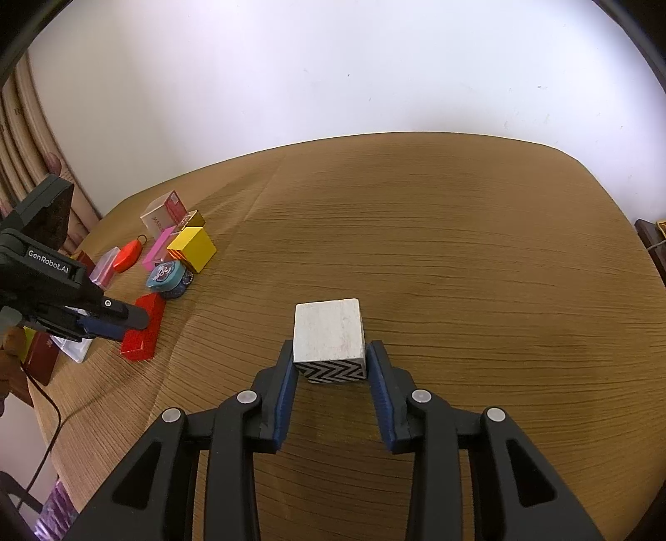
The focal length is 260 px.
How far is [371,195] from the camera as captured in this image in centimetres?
20.7

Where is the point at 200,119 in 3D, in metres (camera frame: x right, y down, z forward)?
(-0.243, -0.305, 0.371)

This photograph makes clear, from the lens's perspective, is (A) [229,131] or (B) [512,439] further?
(A) [229,131]

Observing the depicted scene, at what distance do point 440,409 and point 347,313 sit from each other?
0.055 metres

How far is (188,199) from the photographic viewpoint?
32.6 centimetres

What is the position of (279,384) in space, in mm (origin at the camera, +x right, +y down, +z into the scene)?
(-17, 35, 80)

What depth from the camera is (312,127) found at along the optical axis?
346 mm

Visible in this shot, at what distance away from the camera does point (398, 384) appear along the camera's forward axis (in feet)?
0.261

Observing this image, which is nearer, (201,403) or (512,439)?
(512,439)

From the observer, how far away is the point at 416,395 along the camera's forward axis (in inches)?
2.78

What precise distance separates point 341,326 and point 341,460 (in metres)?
0.061

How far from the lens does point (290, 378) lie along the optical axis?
8.7 centimetres

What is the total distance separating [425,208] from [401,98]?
211 mm

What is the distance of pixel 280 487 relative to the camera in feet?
0.285

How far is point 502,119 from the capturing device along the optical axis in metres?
0.236

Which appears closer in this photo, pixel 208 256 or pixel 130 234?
pixel 208 256

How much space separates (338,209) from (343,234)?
32 mm
